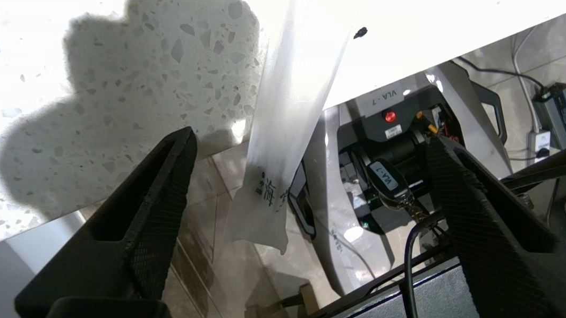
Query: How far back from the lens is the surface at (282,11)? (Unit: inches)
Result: About 5.2in.
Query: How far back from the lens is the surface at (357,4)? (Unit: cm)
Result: Roughly 13.6cm from the viewpoint.
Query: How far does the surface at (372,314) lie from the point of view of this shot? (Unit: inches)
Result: The camera is 8.9in from the surface at (372,314).
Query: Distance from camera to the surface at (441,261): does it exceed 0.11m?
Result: Yes
